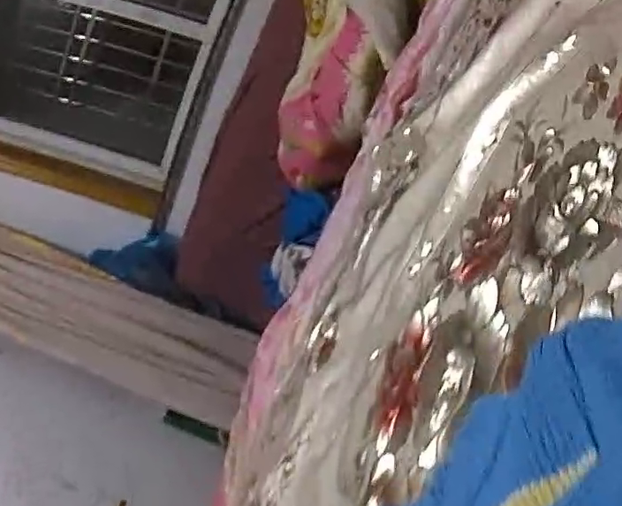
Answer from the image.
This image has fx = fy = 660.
As far as I can tell, the spot at (35, 111) is nine feet from the camera.
The distance from the camera to the spot at (592, 268) comes out to one foot.
The Euclidean distance from the spot at (592, 268) to the spot at (267, 173) measures seven feet.
Relative to the camera, the spot at (231, 145) sits at a depth of seven feet.
The camera sees the spot at (618, 81) at a depth of one foot.
Of the spot at (285, 375) and the spot at (267, 173), the more distant from the viewpoint is the spot at (267, 173).
The distance between the lens and the spot at (95, 22) is eight feet.
